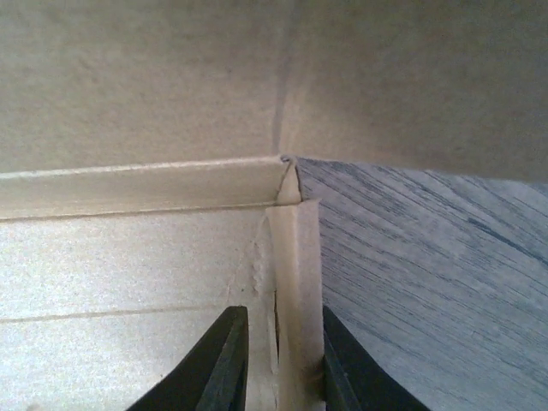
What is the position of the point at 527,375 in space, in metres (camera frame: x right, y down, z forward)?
(0.095, 0.063, 0.123)

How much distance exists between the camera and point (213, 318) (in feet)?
0.385

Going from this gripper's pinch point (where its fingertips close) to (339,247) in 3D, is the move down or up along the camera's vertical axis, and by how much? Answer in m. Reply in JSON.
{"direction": "up", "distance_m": 0.019}

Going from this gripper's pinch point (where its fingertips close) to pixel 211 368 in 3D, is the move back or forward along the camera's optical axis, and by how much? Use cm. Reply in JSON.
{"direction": "back", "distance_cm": 3.4}

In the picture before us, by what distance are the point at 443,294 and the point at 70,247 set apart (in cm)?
13.5

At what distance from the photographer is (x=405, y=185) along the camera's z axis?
4.76 inches

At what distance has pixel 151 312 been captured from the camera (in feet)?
0.383

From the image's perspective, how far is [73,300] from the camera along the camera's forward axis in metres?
0.116

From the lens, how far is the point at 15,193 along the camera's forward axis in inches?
4.44

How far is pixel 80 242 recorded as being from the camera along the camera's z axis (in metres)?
0.117

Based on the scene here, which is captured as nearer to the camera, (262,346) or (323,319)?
(323,319)

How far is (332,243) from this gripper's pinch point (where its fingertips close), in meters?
0.037

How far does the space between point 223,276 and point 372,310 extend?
5.4 centimetres

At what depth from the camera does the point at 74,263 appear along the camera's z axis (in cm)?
11.6

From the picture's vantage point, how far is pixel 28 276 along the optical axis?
0.377 feet

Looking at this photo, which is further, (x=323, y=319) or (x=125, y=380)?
(x=125, y=380)

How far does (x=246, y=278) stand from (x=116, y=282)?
4.5cm

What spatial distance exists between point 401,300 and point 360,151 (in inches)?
2.21

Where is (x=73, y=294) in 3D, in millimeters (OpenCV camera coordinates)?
(-70, 31, 116)

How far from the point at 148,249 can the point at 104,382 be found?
4.9 cm

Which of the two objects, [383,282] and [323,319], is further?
[383,282]

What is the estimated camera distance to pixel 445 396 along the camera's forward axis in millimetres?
121

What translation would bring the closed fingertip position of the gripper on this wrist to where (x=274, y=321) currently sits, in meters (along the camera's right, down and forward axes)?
(-0.001, 0.007, 0.023)

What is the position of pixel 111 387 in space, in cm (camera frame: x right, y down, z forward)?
(-5.6, 6.4, 11.6)

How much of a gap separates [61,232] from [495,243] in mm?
157
